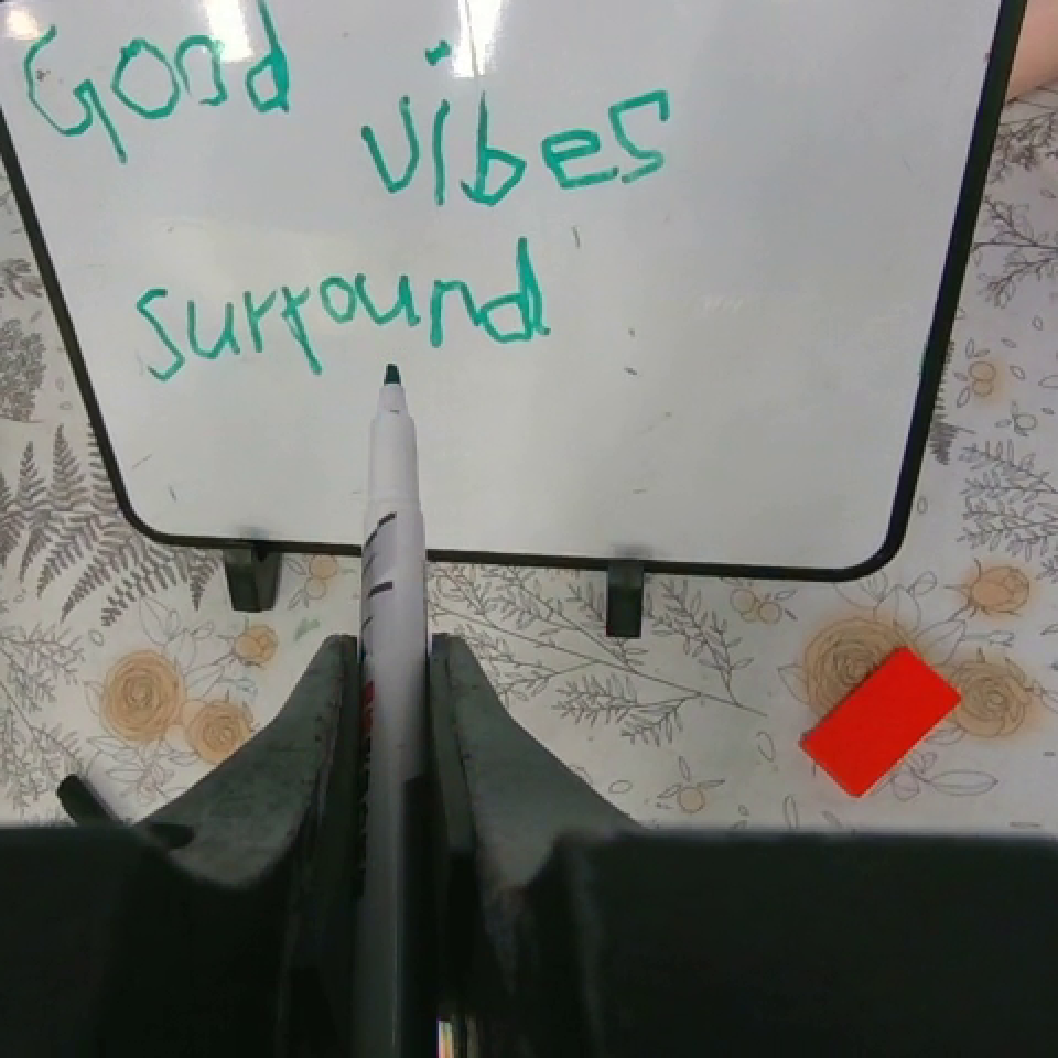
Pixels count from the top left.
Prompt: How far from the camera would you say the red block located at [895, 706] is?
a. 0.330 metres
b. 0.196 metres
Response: a. 0.330 metres

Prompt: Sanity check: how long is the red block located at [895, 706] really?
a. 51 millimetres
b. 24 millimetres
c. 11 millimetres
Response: a. 51 millimetres

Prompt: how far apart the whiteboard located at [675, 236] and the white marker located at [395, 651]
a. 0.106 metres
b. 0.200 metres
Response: b. 0.200 metres

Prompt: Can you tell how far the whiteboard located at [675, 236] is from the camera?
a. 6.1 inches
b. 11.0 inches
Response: b. 11.0 inches

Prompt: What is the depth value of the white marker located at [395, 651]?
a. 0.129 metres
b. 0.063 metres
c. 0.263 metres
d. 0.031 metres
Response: a. 0.129 metres

